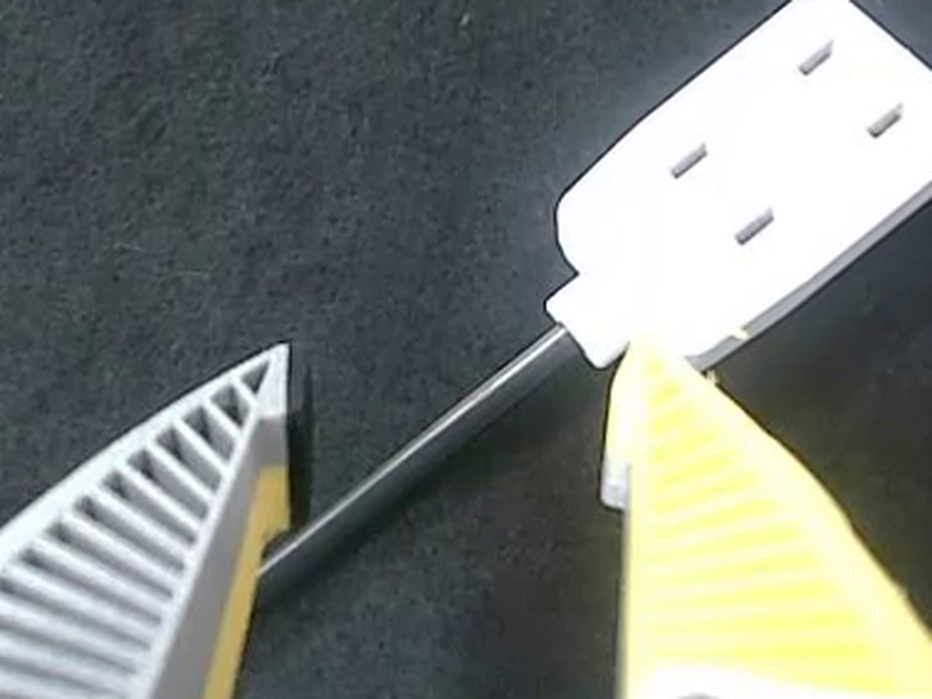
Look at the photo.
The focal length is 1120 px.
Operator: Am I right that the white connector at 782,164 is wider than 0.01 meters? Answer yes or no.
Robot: yes
